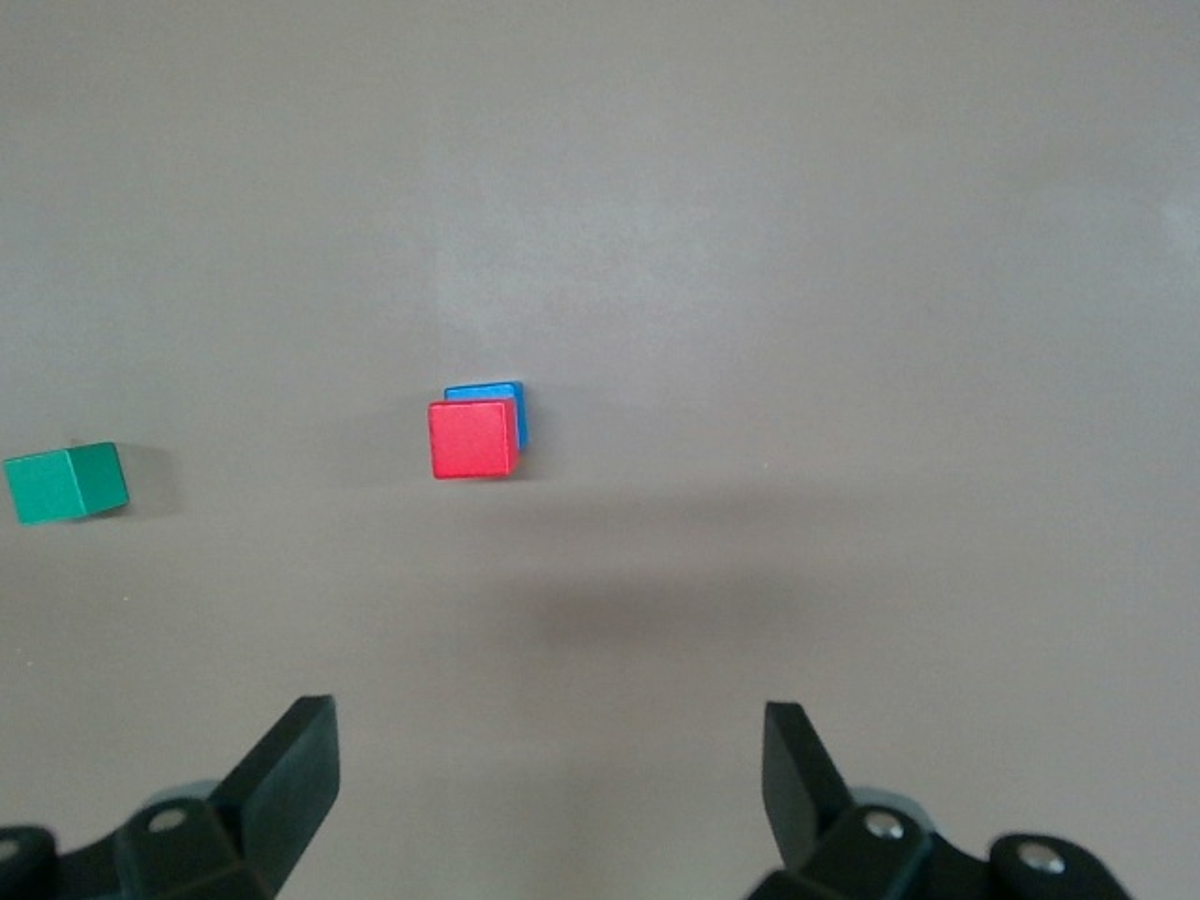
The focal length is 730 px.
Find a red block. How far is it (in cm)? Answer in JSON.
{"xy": [473, 432], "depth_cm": 46.0}
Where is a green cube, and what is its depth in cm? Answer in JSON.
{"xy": [72, 482], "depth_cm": 51.5}
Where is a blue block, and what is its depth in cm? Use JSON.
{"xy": [501, 389], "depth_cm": 50.9}
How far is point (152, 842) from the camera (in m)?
0.105
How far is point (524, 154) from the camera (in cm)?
53.2
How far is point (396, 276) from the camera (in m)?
0.543
